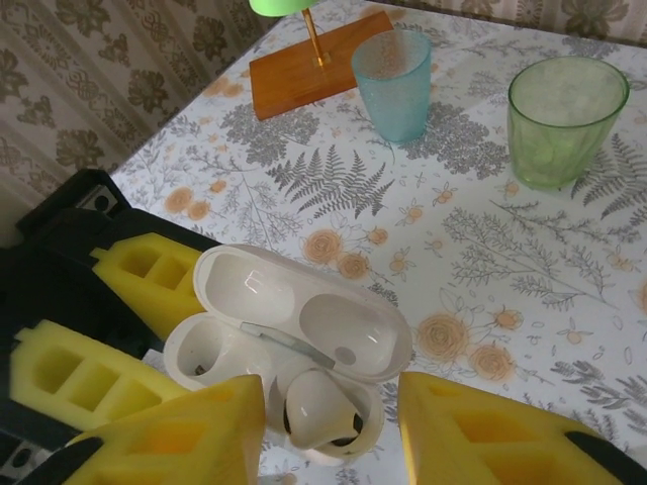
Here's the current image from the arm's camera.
Determine the physical width of the blue cup. -> 0.071 m
Would you mind estimating how wide the earbud is? -> 0.015 m
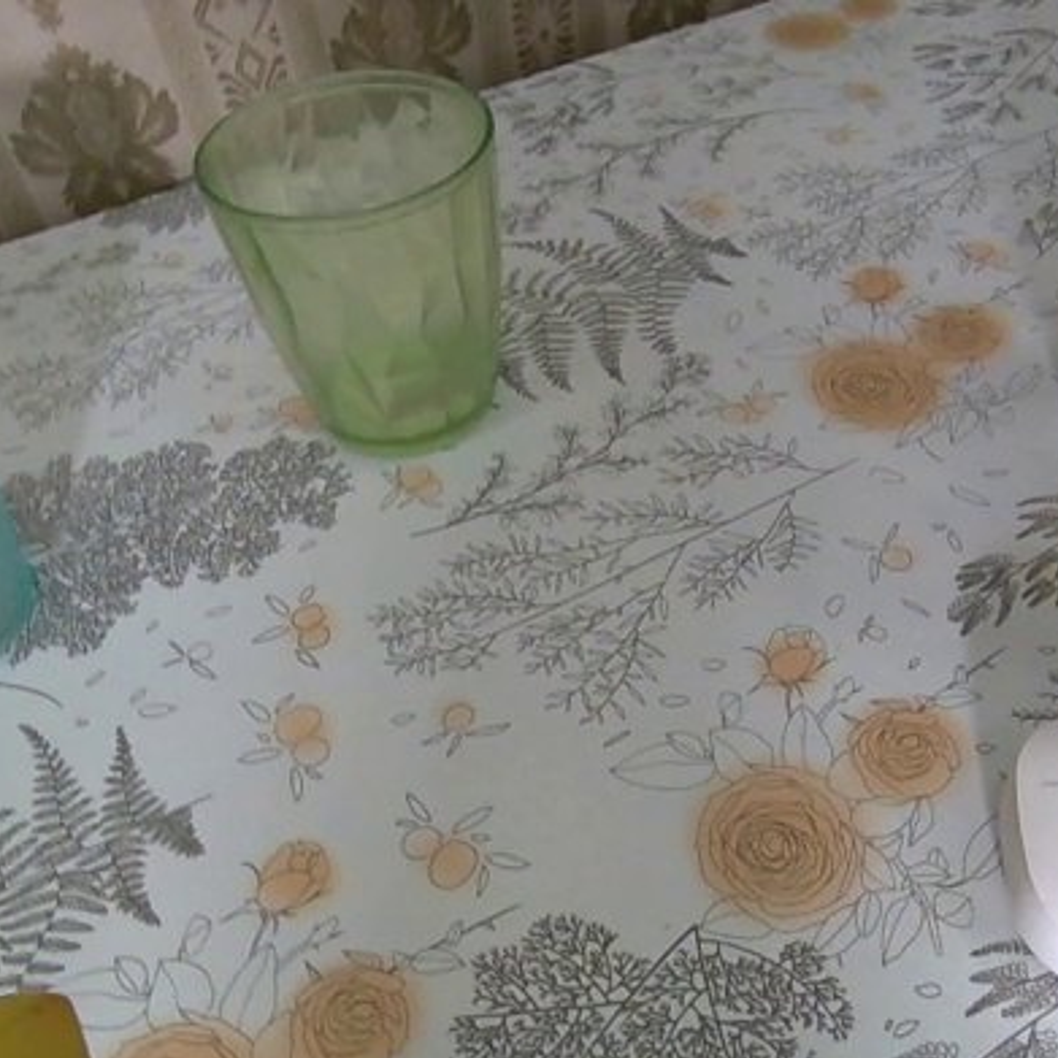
Determine the physical width of the green cup. -> 0.073 m
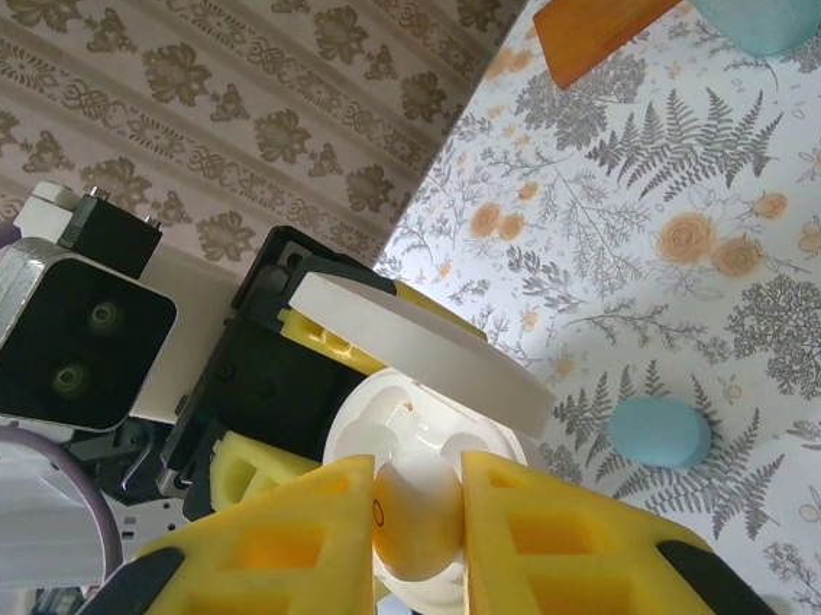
Determine the physical width of the pale-blue earbud at (660,430). -> 0.043 m
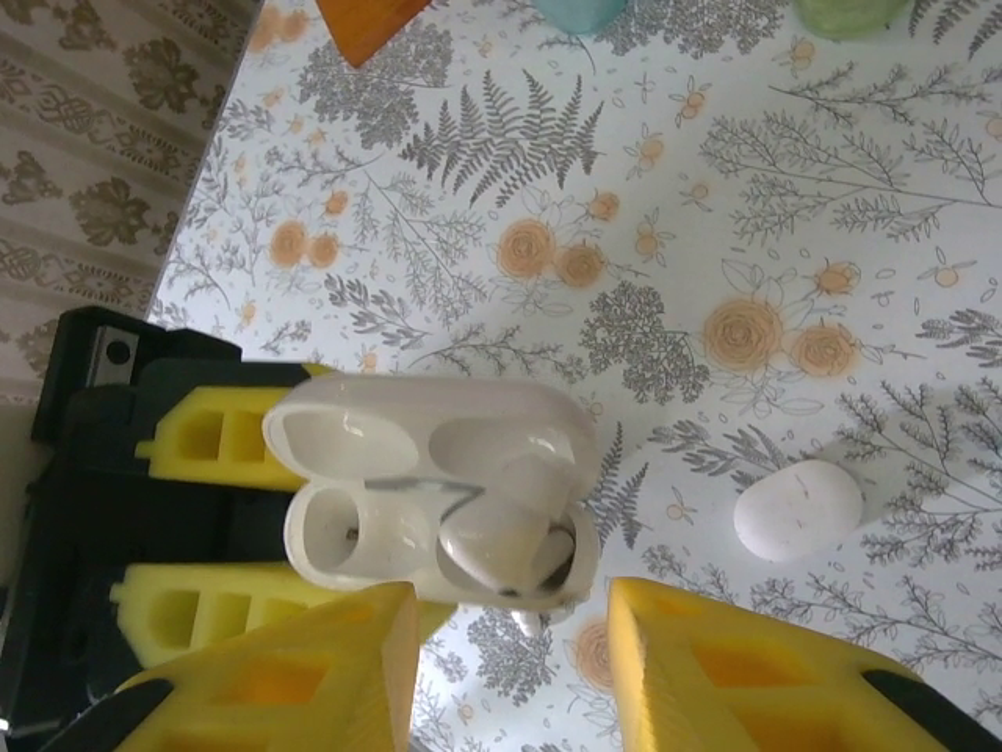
Determine the physical width of the closed white case. -> 0.040 m
